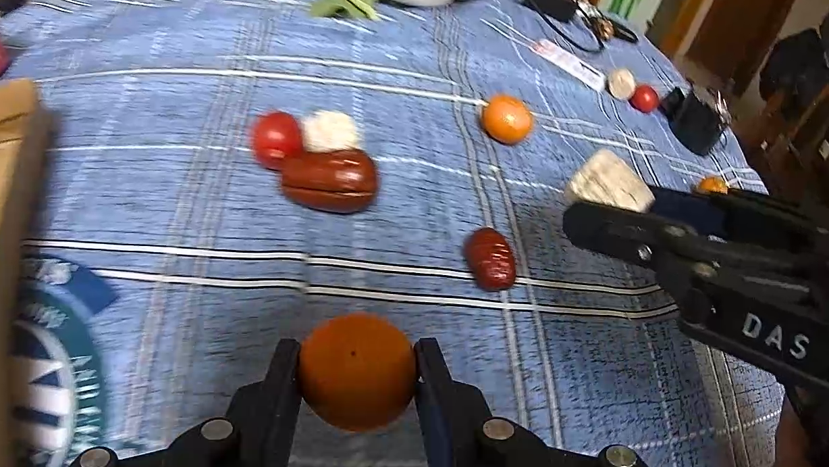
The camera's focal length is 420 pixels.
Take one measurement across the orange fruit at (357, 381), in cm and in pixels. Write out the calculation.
Physical size: about 3.4 cm
Edge pixels: (357, 312), (357, 432)
Apparent size = 432 - 312 = 120 px
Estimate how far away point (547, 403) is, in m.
0.156
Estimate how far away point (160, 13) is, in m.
0.310
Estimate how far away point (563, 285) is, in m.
0.194
